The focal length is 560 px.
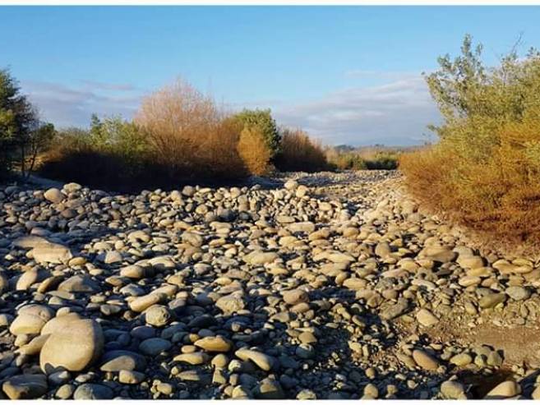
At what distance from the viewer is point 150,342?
13.4 ft

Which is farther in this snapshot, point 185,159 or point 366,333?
point 185,159

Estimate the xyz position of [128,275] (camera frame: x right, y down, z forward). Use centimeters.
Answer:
(-145, 75, 581)

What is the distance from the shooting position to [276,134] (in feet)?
69.9

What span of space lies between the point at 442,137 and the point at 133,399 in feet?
20.7

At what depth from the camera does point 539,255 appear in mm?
5685

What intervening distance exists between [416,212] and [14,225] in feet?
19.9

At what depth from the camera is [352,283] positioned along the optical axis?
5.59 meters

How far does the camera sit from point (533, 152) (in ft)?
17.5

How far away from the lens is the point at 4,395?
3.41 meters

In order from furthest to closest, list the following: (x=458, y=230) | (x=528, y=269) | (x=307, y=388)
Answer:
(x=458, y=230) → (x=528, y=269) → (x=307, y=388)

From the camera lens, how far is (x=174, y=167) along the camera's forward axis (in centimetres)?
1438

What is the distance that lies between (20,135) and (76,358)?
11.3 meters

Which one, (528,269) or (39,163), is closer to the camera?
(528,269)

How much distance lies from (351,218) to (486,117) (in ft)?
9.02

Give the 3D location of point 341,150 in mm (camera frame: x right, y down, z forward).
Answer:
(3534, -2559, 27874)

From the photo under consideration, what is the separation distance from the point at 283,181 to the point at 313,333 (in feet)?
41.5

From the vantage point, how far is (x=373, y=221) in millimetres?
8259

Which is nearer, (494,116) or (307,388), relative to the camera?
(307,388)

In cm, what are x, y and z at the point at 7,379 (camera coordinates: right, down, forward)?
(-165, 112, 356)

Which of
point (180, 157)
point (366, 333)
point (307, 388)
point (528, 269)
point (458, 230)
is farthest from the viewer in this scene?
point (180, 157)

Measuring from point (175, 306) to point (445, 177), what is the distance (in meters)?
3.88

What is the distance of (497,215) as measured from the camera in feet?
19.2
